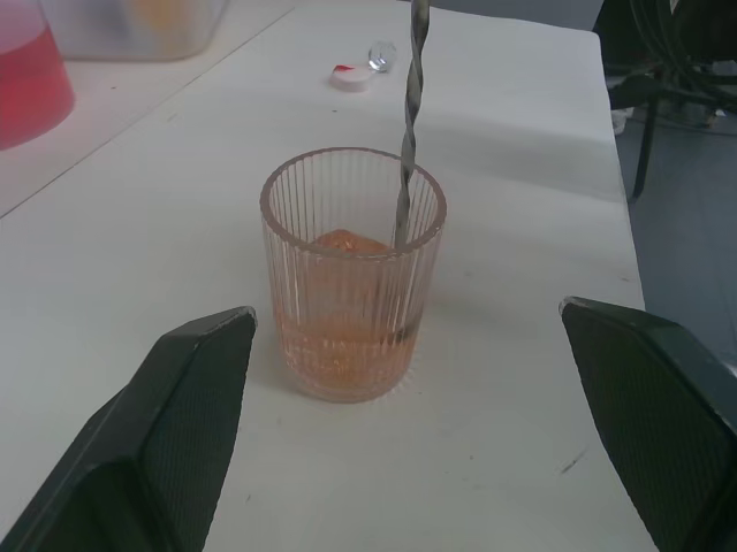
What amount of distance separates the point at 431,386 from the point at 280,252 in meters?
0.10

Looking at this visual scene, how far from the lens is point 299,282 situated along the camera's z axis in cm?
16.7

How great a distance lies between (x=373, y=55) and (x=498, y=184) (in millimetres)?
229

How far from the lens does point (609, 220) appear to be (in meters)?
0.32

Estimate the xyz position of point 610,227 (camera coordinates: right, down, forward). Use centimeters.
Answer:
(16.7, -3.3, 31.3)

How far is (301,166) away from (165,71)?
1.136 ft

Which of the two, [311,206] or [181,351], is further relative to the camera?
[311,206]

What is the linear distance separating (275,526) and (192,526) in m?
0.12

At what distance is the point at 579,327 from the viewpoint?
94mm

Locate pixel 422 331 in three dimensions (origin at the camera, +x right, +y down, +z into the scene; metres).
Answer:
(0.028, 0.030, 0.243)

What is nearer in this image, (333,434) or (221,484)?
(221,484)

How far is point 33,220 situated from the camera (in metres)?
0.30

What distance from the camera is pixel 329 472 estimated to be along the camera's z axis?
18.9 cm

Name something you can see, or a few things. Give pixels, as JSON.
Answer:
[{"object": "glass", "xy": [351, 277]}]

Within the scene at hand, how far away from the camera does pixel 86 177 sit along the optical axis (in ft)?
1.10

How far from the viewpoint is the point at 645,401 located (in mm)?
72

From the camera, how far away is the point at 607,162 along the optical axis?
0.38m

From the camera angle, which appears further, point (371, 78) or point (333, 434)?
point (371, 78)
